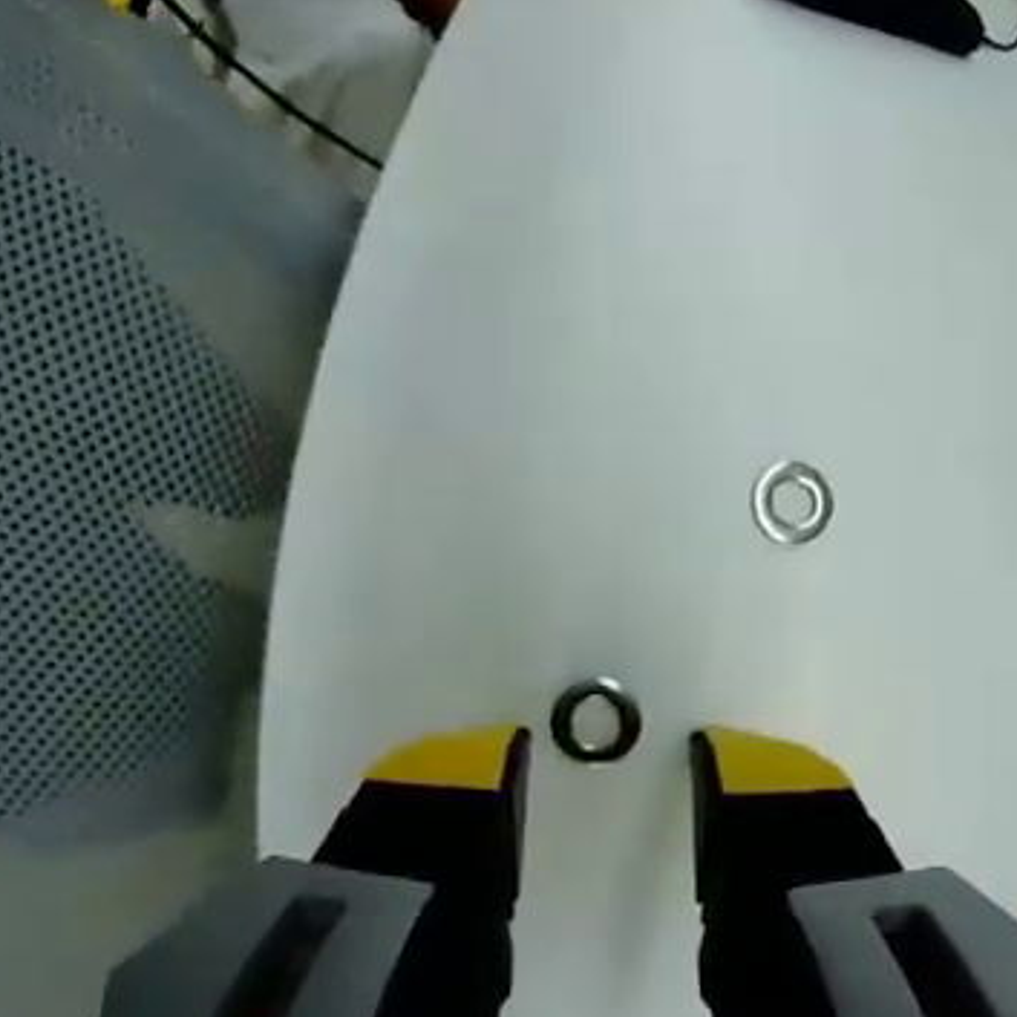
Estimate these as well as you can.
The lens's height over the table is 13 cm.
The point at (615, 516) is 0 cm above the table.
